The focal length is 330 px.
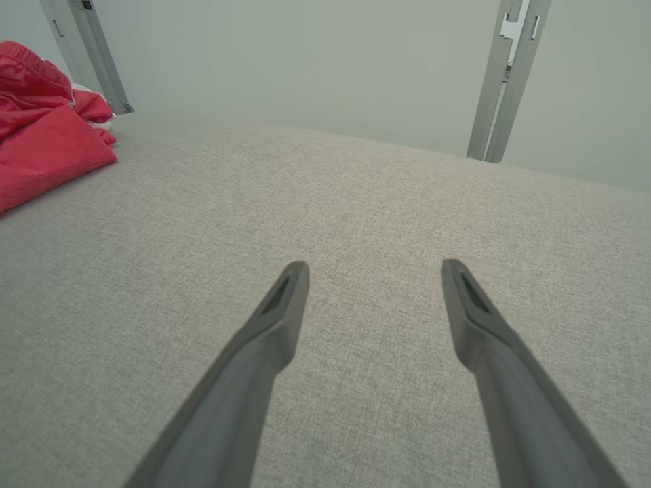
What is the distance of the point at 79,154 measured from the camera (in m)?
0.36

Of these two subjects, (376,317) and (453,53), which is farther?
(453,53)

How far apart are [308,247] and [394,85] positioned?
549 millimetres

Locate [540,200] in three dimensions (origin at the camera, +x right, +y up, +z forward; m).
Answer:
(0.216, 0.043, 0.313)

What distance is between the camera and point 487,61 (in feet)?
1.90

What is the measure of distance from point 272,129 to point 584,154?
0.58 meters

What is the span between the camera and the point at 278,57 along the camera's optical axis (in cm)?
75.3

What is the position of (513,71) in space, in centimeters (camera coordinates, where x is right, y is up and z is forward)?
(34.2, 31.6, 56.9)

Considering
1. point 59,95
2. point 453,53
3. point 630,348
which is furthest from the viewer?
point 453,53

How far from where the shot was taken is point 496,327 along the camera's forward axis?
0.07 m

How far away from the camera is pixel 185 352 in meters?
0.21

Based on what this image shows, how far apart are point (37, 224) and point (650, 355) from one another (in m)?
0.48

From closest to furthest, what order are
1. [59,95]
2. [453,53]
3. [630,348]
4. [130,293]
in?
[630,348]
[130,293]
[59,95]
[453,53]

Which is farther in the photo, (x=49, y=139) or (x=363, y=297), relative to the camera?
(x=49, y=139)

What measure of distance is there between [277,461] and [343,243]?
0.15 m

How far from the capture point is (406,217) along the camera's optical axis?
29.2 cm

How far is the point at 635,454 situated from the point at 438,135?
0.65m

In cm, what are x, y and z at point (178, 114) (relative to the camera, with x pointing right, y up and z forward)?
(-23.1, 20.5, 55.0)

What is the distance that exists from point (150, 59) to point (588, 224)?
3.415 ft

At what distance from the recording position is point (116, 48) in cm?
92.9

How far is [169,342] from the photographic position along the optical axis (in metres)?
0.22

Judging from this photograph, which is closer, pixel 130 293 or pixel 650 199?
pixel 130 293

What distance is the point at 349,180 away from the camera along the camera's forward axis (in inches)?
13.58
